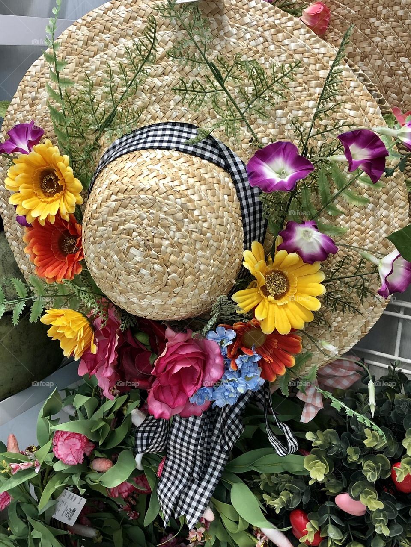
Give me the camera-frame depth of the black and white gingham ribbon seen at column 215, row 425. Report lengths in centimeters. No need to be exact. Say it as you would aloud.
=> eighty centimetres
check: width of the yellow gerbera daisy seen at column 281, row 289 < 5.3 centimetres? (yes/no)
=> no
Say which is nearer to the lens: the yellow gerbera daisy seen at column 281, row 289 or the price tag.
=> the yellow gerbera daisy
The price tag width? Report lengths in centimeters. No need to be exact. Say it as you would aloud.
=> three centimetres
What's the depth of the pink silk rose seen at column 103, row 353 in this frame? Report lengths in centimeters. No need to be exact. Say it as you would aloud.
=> seventy-six centimetres
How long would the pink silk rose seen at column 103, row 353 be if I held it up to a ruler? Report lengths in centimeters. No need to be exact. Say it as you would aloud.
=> ten centimetres
